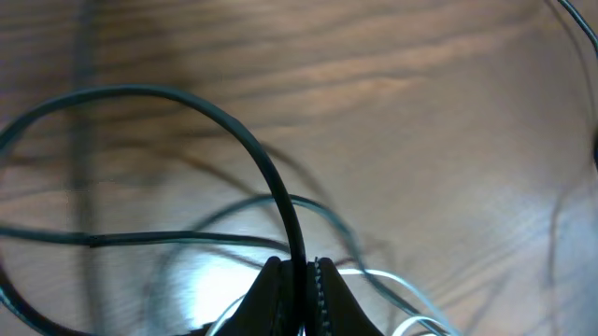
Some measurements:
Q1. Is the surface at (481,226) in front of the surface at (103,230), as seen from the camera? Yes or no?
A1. no

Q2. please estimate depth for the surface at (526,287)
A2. ~26.8 cm

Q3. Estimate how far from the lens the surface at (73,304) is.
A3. ~14.9 cm

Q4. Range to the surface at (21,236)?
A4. ~14.1 cm

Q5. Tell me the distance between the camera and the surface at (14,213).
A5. ~14.0 cm

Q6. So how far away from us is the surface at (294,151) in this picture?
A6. ~18.8 cm

